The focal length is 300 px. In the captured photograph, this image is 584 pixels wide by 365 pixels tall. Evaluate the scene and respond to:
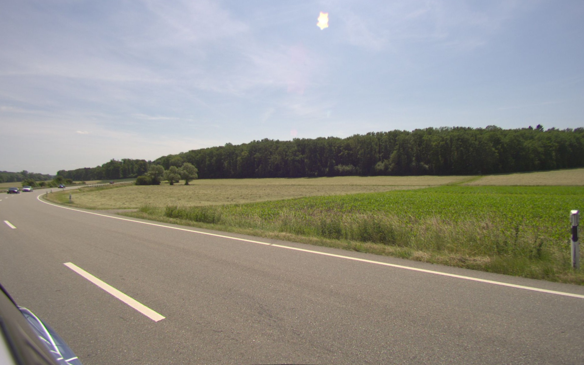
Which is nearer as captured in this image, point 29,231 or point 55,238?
point 55,238

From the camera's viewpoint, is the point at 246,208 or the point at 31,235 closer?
the point at 31,235

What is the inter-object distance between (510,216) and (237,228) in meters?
15.8

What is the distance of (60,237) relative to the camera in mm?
9155

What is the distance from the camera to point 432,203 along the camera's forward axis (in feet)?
90.1

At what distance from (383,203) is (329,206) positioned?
18.2 feet

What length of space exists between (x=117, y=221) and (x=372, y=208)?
17.9 meters

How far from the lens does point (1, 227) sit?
11793mm

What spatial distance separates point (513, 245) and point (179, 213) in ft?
45.7

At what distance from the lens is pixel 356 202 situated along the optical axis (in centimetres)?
2865

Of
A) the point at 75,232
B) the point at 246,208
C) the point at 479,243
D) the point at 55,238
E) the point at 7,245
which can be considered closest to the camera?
the point at 479,243

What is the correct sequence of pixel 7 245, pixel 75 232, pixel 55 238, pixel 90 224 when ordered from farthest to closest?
pixel 90 224, pixel 75 232, pixel 55 238, pixel 7 245

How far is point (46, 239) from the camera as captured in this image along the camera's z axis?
896 centimetres

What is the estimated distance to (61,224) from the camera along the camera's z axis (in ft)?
43.1

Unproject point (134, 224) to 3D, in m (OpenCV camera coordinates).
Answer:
(-6.26, 1.72, 12.45)

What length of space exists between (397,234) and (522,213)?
14685 millimetres

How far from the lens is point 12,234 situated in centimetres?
994

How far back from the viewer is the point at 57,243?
828cm

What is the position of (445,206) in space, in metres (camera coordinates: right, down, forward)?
(11.41, 1.79, 21.98)

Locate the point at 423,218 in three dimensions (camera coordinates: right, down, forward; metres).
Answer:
(7.79, 2.05, 17.33)

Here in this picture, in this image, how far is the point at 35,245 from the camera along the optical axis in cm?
804

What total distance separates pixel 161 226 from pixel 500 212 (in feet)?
61.2

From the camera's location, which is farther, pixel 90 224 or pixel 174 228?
pixel 90 224
